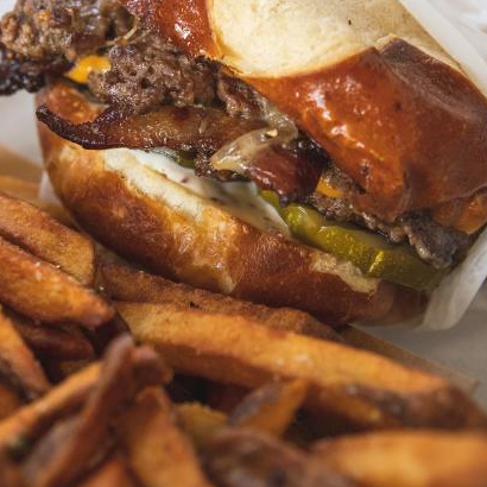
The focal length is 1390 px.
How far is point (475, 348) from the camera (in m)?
0.34
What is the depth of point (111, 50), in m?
0.34
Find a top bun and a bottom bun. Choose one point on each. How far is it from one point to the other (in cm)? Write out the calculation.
Top bun: pixel (321, 58), depth ≈ 29.6 cm
Bottom bun: pixel (202, 231), depth ≈ 32.3 cm
Gap in the image plane ≈ 4.6 cm
Depth gap = 32.3 - 29.6 = 2.7 cm
Total distance = √(gap in the image plane² + depth gap²) = √(4.6² + 2.7²) = 5.3 cm
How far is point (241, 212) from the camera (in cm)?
32.6
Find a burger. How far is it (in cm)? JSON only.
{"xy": [251, 115], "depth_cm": 32.0}
